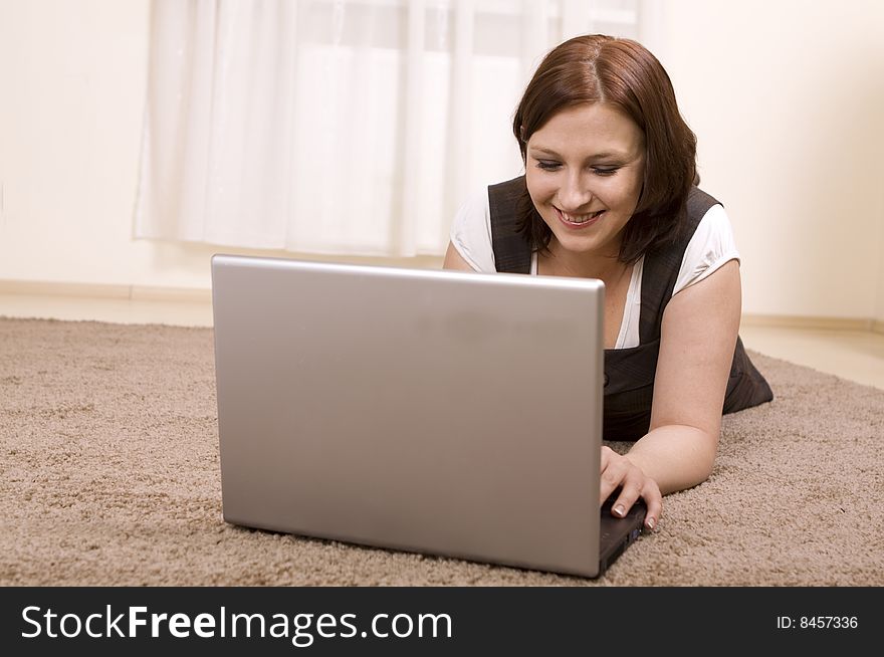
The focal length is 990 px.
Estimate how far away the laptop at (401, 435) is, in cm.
79.6
